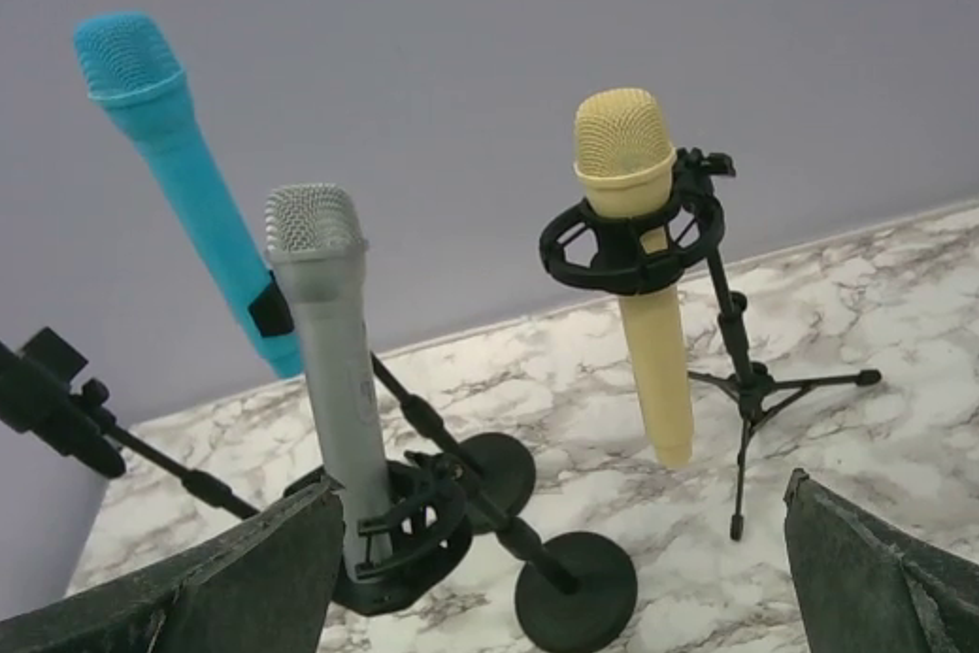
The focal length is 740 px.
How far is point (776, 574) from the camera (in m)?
0.60
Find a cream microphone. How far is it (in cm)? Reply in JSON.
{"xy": [621, 142], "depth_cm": 34.4}
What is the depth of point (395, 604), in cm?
38.8
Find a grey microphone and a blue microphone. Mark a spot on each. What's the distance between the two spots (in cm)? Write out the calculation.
Grey microphone: at (315, 250), depth ≈ 35.1 cm
Blue microphone: at (136, 76), depth ≈ 37.8 cm
Offset across the image ≈ 14.1 cm
Depth offset = 37.8 − 35.1 = 2.7 cm
Distance = √(offset across the image² + depth offset²) = √(14.1² + 2.7²) = 14.4 cm
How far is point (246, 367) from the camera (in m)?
0.93
